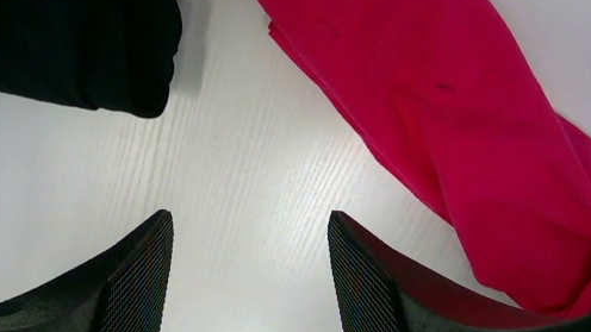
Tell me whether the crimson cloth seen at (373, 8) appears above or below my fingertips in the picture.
Above
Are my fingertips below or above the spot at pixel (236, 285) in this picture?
Above
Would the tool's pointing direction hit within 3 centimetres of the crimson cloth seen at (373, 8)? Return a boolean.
False
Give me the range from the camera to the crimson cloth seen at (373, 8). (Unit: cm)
26.4
